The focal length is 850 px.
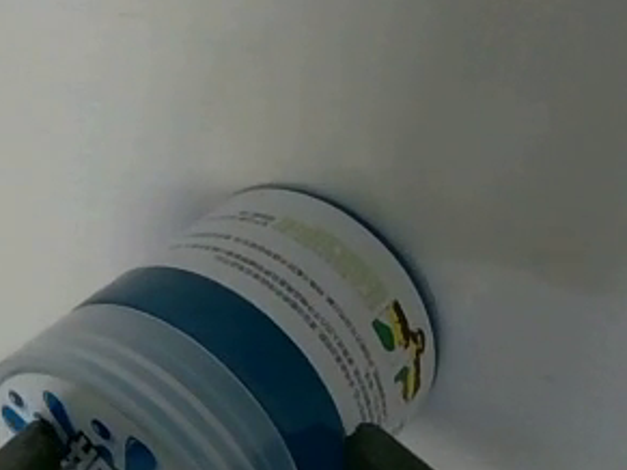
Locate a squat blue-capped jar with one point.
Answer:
(227, 395)

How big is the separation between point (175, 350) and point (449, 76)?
0.066 metres

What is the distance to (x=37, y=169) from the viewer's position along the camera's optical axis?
22.0 centimetres

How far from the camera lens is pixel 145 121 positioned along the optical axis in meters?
0.192

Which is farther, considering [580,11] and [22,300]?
[22,300]

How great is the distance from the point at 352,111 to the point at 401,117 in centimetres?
1.0

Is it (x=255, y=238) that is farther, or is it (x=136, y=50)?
(x=136, y=50)

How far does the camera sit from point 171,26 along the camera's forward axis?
176mm

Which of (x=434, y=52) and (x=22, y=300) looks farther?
(x=22, y=300)

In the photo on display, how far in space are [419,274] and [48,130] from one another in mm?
101

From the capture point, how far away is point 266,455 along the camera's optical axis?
0.127m

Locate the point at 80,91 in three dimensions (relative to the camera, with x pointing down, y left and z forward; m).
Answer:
(-0.033, 0.055, 0.198)

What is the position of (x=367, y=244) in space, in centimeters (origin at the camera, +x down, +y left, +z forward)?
(0.2, -1.0, 16.8)

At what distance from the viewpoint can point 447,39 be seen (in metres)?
0.148

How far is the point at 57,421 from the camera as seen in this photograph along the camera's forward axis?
132 mm

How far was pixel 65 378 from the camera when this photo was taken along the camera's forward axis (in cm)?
12.6

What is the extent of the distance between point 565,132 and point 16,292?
175 mm

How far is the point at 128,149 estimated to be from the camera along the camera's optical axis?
0.199 meters
